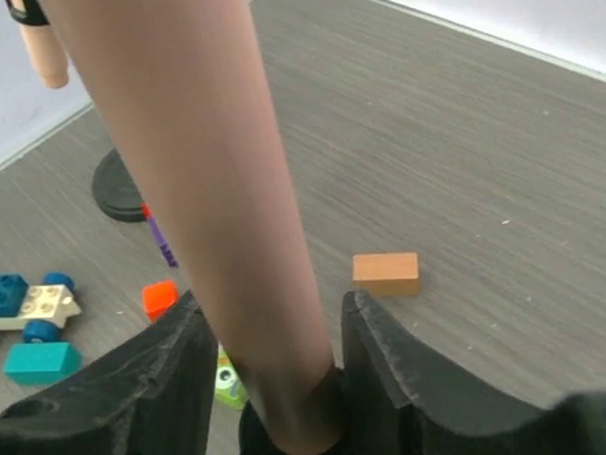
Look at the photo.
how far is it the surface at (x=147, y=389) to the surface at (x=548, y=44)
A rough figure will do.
approximately 67 cm
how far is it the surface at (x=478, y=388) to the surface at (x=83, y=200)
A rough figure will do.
approximately 58 cm
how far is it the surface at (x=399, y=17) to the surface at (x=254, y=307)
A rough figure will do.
approximately 69 cm
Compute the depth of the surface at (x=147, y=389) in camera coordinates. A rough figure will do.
approximately 8 cm
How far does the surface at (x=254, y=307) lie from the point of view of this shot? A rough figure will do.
approximately 10 cm
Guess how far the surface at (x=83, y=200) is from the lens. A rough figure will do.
approximately 60 cm
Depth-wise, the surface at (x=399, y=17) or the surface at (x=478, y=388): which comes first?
the surface at (x=478, y=388)
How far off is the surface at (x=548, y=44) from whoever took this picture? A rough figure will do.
approximately 64 cm
